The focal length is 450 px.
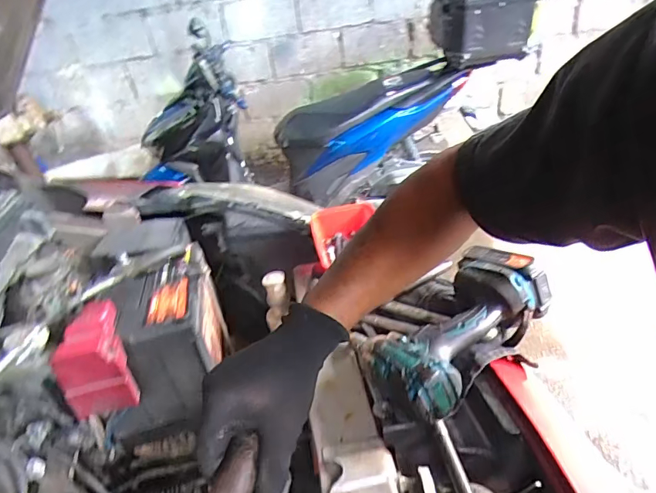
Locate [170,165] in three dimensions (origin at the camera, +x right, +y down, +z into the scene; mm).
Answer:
(-745, -383, 2113)

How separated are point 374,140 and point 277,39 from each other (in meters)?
0.882

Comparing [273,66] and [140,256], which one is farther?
[273,66]

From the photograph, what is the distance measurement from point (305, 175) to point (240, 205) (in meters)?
1.209

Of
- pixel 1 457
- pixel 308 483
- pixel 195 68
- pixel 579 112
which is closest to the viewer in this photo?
pixel 579 112

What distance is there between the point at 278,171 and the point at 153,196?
1.878m

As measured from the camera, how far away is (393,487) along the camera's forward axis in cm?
42.0

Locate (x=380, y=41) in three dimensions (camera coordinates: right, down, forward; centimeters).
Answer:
(31.1, -120.5, 261.9)

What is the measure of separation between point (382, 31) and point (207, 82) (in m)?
1.356

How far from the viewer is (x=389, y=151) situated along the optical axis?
2.099 m

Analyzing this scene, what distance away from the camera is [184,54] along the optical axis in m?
2.389

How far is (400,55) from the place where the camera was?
8.822 ft

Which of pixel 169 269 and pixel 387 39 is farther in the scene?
pixel 387 39

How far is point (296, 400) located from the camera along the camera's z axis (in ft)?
1.195

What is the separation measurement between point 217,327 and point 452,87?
1.647 meters

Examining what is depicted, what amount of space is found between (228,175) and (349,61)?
1057 millimetres

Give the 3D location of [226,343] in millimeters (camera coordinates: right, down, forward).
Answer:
(-175, 167, 767)

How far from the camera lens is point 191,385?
641mm

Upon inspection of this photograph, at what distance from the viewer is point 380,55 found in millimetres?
2653

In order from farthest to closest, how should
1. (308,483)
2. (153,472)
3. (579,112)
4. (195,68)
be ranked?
(195,68) → (153,472) → (308,483) → (579,112)

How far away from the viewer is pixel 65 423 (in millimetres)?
600

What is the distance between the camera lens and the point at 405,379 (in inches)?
17.79
